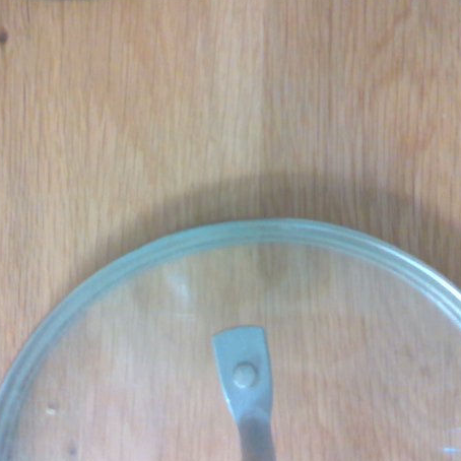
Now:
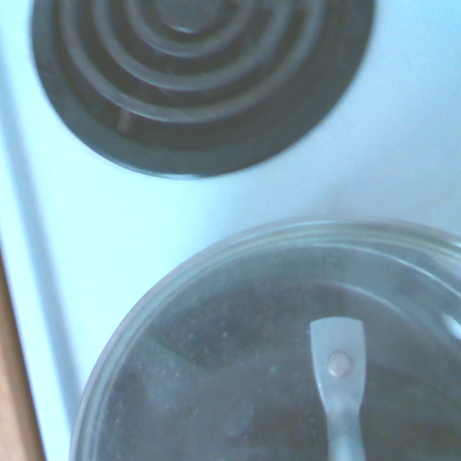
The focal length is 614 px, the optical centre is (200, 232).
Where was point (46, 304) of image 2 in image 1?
out of view
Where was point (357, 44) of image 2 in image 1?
out of view
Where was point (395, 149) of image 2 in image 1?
out of view
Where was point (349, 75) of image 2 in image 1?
out of view
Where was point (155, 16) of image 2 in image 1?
out of view
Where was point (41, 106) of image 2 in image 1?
out of view
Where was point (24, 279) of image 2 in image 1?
out of view
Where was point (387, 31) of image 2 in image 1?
out of view
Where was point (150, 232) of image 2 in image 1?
out of view
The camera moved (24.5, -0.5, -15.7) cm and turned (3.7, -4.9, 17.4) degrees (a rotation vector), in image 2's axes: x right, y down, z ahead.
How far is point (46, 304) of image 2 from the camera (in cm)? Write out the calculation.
Same point in image 1: out of view, so can't triangulate
Depth ≈ 32.8 cm
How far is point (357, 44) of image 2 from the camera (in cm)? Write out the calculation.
Same point in image 1: out of view, so can't triangulate
Depth ≈ 31.4 cm
